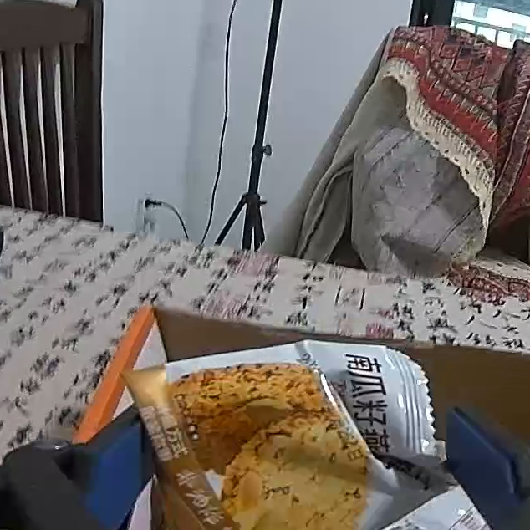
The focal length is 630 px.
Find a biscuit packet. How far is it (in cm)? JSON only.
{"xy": [268, 476], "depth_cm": 12.6}
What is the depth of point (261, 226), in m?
1.729
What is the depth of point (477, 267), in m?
1.031
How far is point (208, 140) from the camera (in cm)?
173.7
